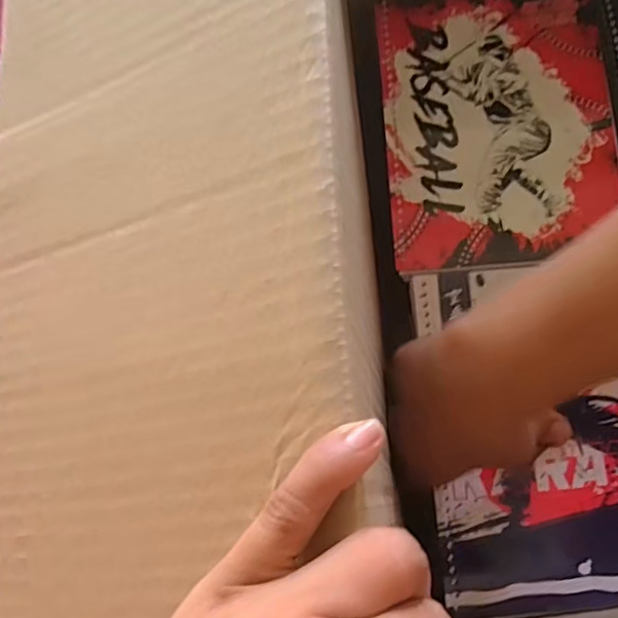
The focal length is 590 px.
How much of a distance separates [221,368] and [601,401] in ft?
0.767

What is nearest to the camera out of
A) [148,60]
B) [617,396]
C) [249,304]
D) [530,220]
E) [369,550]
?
[369,550]

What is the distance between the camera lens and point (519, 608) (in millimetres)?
292

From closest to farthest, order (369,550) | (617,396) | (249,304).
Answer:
1. (369,550)
2. (249,304)
3. (617,396)

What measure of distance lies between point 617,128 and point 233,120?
0.280 metres

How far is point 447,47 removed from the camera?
0.407m

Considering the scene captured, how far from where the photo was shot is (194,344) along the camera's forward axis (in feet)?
0.672

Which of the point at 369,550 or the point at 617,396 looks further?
the point at 617,396

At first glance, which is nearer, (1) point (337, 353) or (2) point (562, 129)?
(1) point (337, 353)

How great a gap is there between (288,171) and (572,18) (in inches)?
12.19

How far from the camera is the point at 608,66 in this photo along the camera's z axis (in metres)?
0.385

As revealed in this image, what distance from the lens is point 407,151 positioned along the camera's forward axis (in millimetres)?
386

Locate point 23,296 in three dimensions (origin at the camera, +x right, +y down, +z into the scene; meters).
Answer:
(-0.113, -0.003, 0.263)

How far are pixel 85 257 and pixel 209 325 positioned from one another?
7.1cm

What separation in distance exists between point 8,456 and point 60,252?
3.21 inches

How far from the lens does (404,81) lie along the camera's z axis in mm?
402

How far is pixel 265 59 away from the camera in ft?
0.710

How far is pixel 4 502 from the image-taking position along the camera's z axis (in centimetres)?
24.0

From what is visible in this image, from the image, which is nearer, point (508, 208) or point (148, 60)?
point (148, 60)

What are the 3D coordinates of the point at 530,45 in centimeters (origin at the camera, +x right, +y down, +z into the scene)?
(14.9, -17.5, 39.8)

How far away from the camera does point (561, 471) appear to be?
308mm

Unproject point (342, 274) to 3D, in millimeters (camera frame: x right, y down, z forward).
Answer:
(11, -10, 178)

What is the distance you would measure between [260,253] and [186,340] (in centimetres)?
3.9
